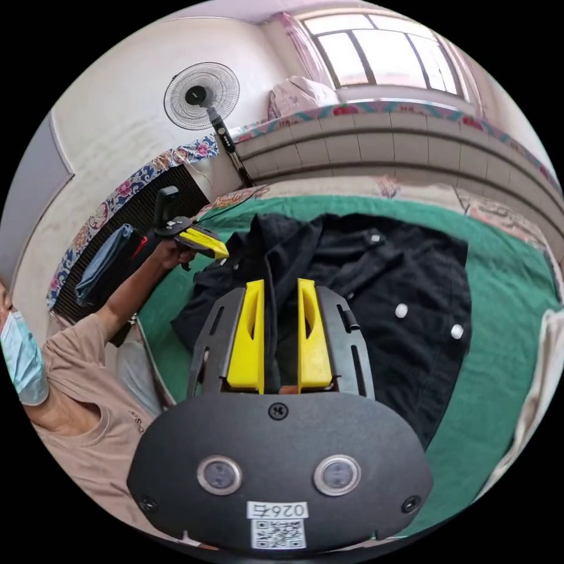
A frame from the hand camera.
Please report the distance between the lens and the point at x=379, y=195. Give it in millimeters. about 701 millimeters
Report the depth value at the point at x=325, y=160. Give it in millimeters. about 1599 millimeters
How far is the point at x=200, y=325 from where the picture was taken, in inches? about 23.0 inches
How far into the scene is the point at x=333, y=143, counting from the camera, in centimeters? about 138.2 centimeters
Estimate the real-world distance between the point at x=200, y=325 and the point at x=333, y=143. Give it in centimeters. about 214.9 centimeters
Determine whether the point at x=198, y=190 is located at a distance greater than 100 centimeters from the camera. yes
